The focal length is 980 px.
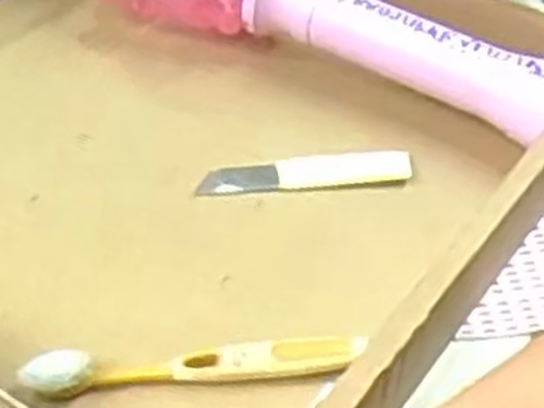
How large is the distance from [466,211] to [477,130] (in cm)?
5.6

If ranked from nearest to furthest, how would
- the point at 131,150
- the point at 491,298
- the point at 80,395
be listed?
1. the point at 80,395
2. the point at 491,298
3. the point at 131,150

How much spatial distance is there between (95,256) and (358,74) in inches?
7.20

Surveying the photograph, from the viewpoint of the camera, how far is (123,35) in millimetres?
568

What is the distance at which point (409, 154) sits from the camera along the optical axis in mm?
500

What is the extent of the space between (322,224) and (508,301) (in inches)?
3.74

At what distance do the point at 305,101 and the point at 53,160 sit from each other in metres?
0.138

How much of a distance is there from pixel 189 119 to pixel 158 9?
0.079 meters

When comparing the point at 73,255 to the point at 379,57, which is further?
the point at 379,57

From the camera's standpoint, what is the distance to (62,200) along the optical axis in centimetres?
47.4

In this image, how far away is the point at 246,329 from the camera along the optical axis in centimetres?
42.6

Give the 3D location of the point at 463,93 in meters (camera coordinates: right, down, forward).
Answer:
(0.101, -0.058, 0.509)

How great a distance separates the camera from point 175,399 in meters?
0.399

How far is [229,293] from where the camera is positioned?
43.8 centimetres

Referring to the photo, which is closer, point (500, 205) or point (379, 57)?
point (500, 205)

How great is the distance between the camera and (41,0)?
59.6cm

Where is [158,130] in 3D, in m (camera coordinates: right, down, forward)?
(-0.059, -0.038, 0.513)

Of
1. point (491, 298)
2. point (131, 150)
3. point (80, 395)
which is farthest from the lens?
point (131, 150)

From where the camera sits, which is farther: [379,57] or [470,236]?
[379,57]

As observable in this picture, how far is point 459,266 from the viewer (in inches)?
15.10

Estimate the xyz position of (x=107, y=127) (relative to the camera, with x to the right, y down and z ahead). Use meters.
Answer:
(-0.085, -0.040, 0.513)

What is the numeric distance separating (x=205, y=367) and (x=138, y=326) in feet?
0.139

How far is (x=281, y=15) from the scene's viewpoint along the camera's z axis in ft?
1.758
